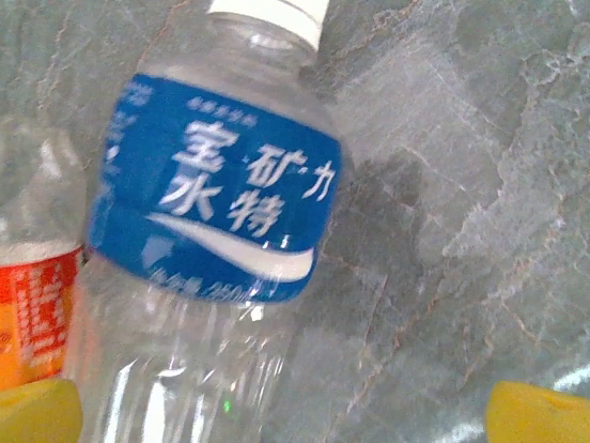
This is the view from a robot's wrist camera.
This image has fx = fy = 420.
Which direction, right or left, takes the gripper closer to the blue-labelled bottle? Left
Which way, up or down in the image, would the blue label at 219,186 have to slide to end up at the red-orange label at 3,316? Down
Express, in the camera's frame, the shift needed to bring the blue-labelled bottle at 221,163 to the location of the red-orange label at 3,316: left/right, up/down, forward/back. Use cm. Left by 7.1 centimeters, down by 4.0 centimeters, forward by 3.3 centimeters
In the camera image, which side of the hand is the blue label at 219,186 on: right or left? Left
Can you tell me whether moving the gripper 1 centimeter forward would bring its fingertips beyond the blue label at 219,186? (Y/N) N
